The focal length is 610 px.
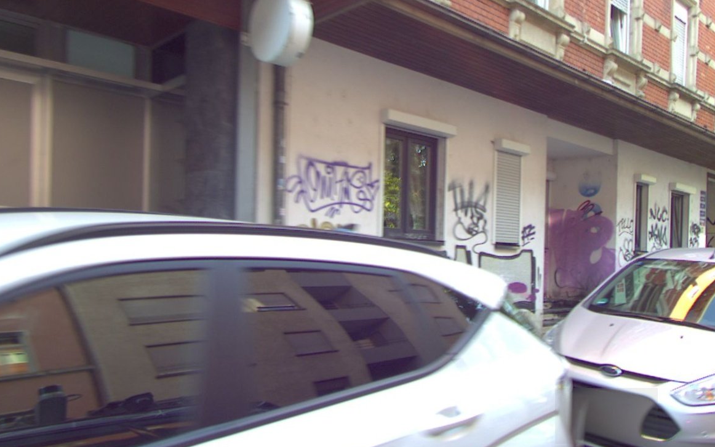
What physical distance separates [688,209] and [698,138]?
110 inches

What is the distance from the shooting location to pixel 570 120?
9.97 metres

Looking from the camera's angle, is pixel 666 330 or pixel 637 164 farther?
pixel 637 164

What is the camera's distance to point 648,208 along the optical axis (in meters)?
12.0

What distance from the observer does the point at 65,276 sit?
50.2 inches

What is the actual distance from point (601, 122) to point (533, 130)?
1.76m

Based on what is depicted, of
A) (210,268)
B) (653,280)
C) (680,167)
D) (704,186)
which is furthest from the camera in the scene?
(704,186)

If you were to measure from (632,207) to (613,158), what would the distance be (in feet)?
3.26

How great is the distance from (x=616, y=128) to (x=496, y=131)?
3.27 metres

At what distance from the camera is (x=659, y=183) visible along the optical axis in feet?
40.0

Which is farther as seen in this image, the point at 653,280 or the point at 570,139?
the point at 570,139

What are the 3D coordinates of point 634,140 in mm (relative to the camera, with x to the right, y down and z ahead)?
(5105, -1467, 11392)

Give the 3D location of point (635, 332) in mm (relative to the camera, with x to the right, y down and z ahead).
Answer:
(1968, 740, 4297)

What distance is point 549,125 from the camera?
9517 millimetres

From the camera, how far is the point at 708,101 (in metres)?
14.1

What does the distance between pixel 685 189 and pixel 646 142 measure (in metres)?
2.39

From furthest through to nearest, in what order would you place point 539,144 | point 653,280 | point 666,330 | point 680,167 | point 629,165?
1. point 680,167
2. point 629,165
3. point 539,144
4. point 653,280
5. point 666,330

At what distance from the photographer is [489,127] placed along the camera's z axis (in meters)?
8.31

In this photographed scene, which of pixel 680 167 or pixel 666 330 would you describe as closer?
pixel 666 330

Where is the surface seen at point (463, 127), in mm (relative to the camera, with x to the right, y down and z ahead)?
(1368, -1186, 7927)

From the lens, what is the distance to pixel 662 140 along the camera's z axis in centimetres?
1157

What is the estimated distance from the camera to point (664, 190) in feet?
40.6

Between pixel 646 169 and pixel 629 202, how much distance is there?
946mm
